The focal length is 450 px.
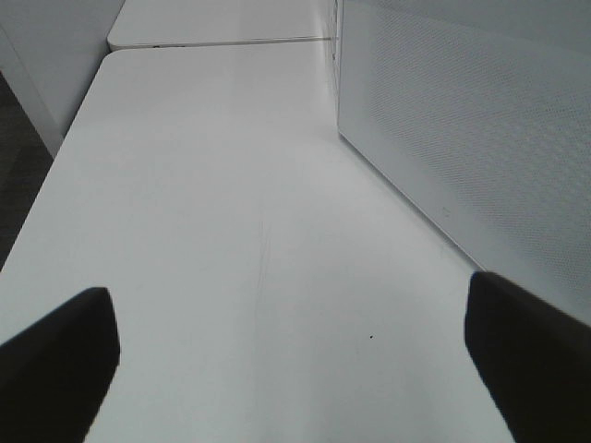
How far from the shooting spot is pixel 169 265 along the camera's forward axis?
0.441 metres

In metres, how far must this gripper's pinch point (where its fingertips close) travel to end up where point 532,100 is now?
0.249

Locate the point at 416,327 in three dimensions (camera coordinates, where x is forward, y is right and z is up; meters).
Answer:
(0.386, 0.103, -0.106)

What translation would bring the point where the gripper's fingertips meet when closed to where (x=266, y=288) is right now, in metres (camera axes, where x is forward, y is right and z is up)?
(0.297, -0.025, -0.048)

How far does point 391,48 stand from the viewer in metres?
0.401

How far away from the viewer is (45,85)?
1.803 feet

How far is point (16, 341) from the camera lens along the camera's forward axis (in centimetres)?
9.0

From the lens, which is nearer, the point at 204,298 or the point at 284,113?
the point at 204,298

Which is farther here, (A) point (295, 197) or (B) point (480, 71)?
(A) point (295, 197)

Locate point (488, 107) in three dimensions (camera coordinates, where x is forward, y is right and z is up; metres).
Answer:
(0.327, 0.139, 0.067)

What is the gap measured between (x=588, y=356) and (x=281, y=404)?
1.005 feet

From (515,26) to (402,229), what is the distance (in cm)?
22.3

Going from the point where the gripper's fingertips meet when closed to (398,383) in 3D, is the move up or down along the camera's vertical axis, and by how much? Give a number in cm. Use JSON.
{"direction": "down", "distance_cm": 11.0}

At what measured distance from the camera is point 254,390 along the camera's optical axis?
358mm

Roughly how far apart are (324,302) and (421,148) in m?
0.164

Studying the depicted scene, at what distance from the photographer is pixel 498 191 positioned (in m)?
0.352

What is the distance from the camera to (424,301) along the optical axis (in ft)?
1.318

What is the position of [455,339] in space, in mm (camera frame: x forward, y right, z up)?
(378, 133, -114)

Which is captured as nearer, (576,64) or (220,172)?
(576,64)

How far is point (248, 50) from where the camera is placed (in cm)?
69.7

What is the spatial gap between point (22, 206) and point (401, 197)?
139.7 centimetres

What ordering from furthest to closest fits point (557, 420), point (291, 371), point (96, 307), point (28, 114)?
point (28, 114) → point (291, 371) → point (96, 307) → point (557, 420)

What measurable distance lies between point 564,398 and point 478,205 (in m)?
0.314

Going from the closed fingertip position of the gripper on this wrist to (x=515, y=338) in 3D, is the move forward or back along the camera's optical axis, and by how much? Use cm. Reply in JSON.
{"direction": "back", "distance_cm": 2.2}

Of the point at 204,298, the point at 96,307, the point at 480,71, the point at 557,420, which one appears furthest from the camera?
the point at 204,298

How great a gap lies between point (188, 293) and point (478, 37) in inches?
12.37

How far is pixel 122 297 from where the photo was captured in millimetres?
419
